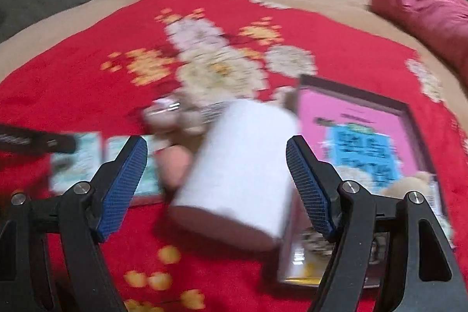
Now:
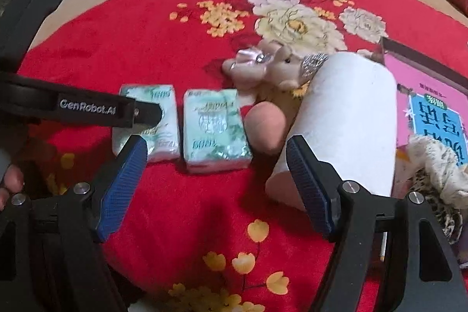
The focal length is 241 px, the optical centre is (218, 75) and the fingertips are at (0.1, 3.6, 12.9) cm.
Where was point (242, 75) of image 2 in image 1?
[158, 122]
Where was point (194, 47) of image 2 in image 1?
[119, 96]
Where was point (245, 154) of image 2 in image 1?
[157, 191]
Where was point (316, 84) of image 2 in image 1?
[211, 131]
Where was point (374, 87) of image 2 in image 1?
[265, 131]
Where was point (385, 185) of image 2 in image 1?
[271, 219]
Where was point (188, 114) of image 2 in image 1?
[108, 158]
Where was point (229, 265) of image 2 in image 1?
[146, 282]
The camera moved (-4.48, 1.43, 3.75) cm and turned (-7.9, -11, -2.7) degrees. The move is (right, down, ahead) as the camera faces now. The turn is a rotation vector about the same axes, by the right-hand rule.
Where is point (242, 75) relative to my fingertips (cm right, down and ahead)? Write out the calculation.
Match in image 1: (158, 122)
Lens distortion: too large to triangulate
Depth ≈ 24.9 cm
Right of the camera = (x - centre x) × depth / focal length = (242 - 218) × 24.9 / 241 = 2.5 cm
Down from the camera = (y - centre y) × depth / focal length = (75 - 75) × 24.9 / 241 = 0.0 cm
From the fingertips = (right, down, depth) - fingertips = (2.5, 0.0, 24.9) - (0.1, 3.6, 12.9) = (2.4, -3.6, 12.0) cm
Would closing now pinch that exact spot? no
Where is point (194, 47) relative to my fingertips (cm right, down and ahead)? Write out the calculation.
Match in image 1: (119, 96)
Lens distortion: too large to triangulate
Depth ≈ 31.3 cm
Right of the camera = (x - centre x) × depth / focal length = (194 - 218) × 31.3 / 241 = -3.1 cm
Down from the camera = (y - centre y) × depth / focal length = (47 - 75) × 31.3 / 241 = -3.6 cm
From the fingertips = (right, down, depth) - fingertips = (-3.1, -3.6, 31.3) - (0.1, 3.6, 12.9) = (-3.2, -7.2, 18.4) cm
Would closing now pinch that exact spot? no
